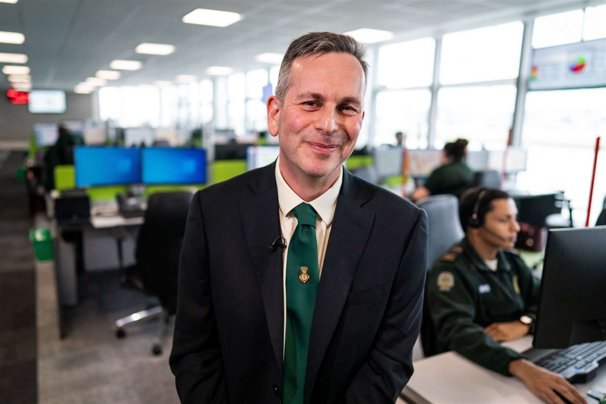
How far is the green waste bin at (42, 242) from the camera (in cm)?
408.2
